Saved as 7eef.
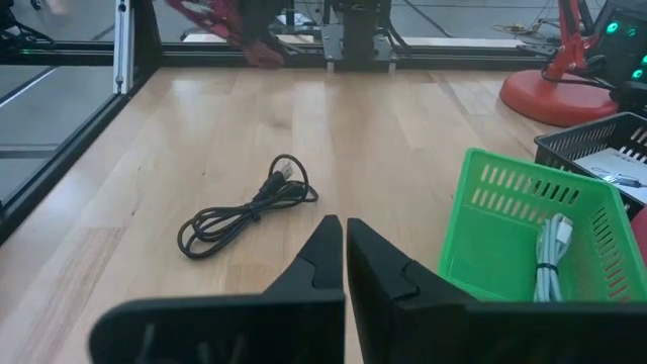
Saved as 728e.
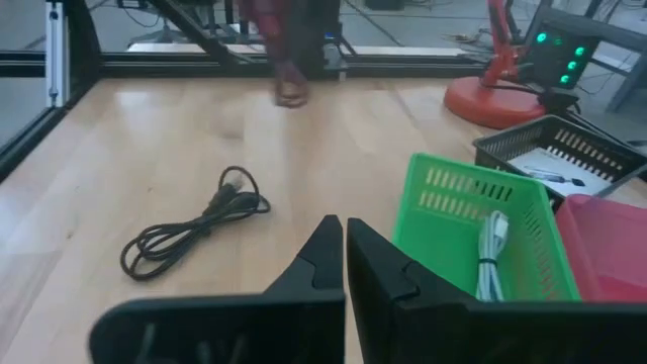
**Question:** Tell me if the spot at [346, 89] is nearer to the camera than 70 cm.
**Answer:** Yes.

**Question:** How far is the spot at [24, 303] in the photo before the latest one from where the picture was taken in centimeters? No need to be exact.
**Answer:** 22

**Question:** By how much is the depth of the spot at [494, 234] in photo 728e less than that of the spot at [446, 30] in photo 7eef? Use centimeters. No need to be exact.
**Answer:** 305

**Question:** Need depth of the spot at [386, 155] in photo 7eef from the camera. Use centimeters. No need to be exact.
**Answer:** 38

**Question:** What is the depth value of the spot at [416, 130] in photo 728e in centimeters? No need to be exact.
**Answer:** 46

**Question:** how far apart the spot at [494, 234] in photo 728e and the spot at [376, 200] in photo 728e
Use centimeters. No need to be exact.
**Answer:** 11

